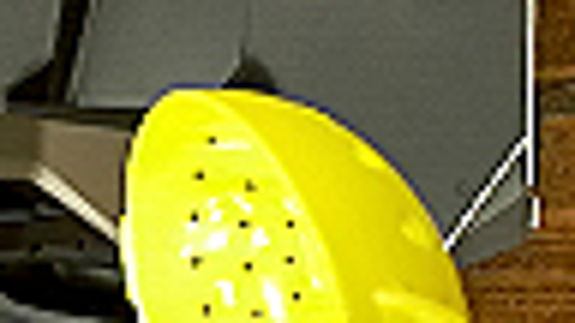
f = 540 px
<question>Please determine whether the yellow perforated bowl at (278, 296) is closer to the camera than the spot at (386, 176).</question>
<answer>No</answer>
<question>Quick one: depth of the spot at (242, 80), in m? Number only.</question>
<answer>0.450</answer>
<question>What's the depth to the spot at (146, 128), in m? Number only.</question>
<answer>0.188</answer>
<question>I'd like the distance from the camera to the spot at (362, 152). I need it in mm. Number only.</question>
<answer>154</answer>
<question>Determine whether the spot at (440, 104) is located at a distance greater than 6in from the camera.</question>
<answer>Yes</answer>
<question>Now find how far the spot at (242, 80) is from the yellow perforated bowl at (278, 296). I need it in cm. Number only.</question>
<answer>29.5</answer>
